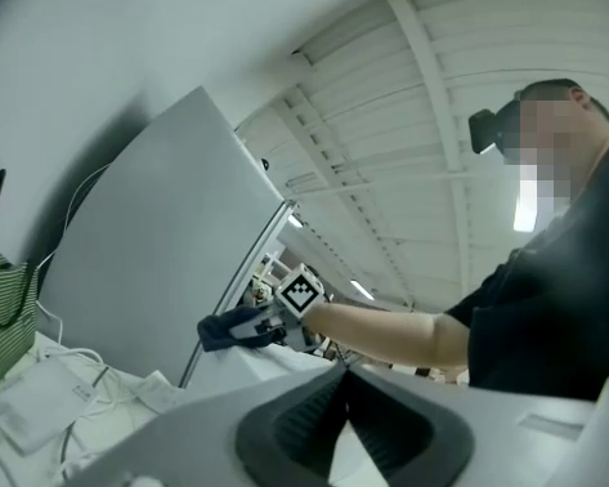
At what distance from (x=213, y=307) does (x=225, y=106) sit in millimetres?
1120

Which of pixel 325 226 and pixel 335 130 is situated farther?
pixel 325 226

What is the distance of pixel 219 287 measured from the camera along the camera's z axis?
0.62 metres

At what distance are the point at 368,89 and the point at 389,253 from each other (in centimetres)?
262.8

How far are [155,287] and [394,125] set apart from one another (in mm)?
2015

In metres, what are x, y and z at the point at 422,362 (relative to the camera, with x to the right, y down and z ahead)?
(0.210, 0.214, 0.270)

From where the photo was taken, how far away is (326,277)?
4331 millimetres

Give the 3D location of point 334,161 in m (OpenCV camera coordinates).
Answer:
(0.346, -1.022, 2.340)

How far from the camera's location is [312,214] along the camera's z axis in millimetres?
3582

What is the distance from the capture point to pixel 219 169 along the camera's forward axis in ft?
1.88

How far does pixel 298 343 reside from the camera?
344mm

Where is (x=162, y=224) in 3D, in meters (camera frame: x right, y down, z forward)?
(-0.381, -0.057, 0.482)

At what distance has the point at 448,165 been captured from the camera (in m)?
1.32

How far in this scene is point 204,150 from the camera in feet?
1.73

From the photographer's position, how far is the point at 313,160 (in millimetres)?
2277

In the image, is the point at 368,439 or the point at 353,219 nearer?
the point at 368,439

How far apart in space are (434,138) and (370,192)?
1.10m

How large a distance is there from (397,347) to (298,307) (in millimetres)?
190

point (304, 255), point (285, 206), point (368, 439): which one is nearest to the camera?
point (368, 439)

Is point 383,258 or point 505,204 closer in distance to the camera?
point 505,204

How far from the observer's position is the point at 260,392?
69 millimetres

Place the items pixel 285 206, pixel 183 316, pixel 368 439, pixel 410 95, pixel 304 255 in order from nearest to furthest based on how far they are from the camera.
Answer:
pixel 368 439, pixel 183 316, pixel 285 206, pixel 410 95, pixel 304 255

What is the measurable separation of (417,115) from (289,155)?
1736 mm
